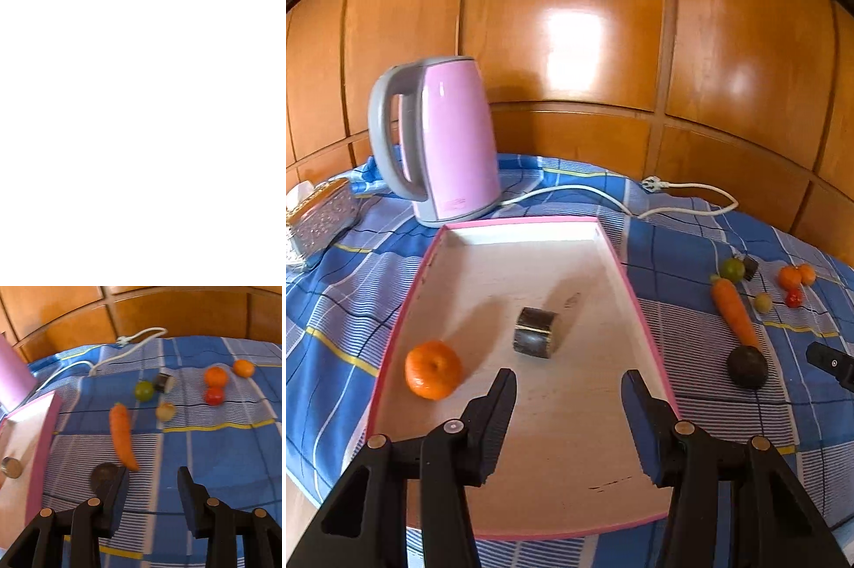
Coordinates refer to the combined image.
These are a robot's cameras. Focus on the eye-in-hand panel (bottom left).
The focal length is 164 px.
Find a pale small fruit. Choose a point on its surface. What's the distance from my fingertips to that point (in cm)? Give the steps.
Where the fingertips would meet: at (154, 471), depth ≈ 12.9 cm
Pale small fruit: at (165, 412), depth ≈ 21.8 cm
Forward = object depth - fingertip depth = 21.8 - 12.9 = 8.9 cm
Right of the fingertips ≈ 1.6 cm
Down from the fingertips ≈ -5.6 cm
Straight-line distance = √(forward² + right² + down²) = √(8.9² + 1.6² + (-5.6)²) = 10.6 cm
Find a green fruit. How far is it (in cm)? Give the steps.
Position in the image: (144, 391)
Edge pixels: (144, 380), (144, 402)
Apparent size = 402 - 380 = 22 px
Physical size ≈ 3.4 cm
Distance = focal length · physical size / apparent size = 164 · 3.4 / 22 = 25.3 cm
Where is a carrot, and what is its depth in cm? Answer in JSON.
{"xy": [121, 436], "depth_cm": 19.9}
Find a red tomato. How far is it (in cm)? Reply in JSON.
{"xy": [214, 396], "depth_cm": 22.0}
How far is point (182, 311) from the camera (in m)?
0.352
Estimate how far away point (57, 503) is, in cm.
16.4
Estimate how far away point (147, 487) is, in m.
0.168
